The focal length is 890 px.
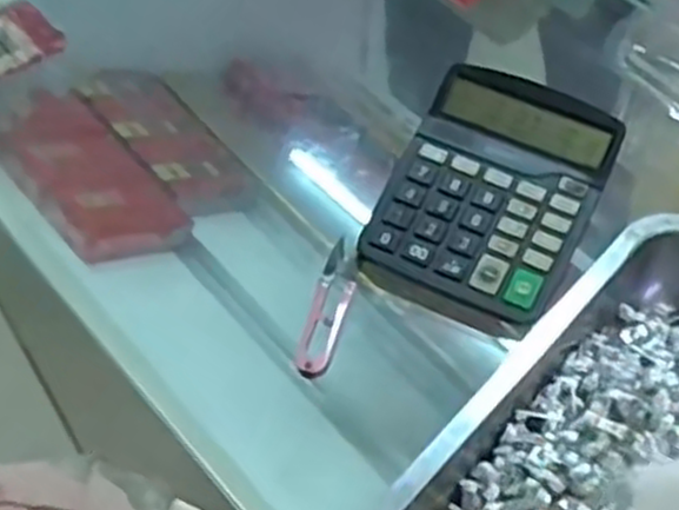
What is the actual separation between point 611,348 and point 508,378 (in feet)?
0.23

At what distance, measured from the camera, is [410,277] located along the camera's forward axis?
0.52 meters

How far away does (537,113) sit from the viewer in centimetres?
55.3

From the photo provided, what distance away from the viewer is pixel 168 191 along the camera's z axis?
66.6 centimetres

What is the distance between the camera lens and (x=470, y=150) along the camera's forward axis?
1.824ft

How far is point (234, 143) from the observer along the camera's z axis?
0.83 m

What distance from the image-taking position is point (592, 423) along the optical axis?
44.3 cm

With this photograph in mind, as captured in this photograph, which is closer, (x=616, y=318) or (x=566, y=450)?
(x=566, y=450)

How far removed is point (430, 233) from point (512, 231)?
48 mm

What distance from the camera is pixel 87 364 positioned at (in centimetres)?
102.1

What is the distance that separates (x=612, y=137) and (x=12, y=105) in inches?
15.07

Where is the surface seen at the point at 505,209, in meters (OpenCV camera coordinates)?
(0.099, -0.026, 0.536)

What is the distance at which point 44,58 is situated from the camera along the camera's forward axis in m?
0.62

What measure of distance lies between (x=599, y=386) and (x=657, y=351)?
0.164ft

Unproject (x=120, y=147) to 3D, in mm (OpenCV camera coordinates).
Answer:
(-164, -78, 679)

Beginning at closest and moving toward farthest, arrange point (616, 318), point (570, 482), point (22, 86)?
point (570, 482), point (616, 318), point (22, 86)

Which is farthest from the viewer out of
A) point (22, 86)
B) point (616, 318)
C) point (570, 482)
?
point (22, 86)

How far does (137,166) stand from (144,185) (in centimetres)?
2.2

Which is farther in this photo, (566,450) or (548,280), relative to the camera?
(548,280)

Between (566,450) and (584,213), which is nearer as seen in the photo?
(566,450)

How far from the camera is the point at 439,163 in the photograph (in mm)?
551

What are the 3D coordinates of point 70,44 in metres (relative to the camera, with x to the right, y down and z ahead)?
(-0.181, -0.138, 0.616)

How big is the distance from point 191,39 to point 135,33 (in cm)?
6.8
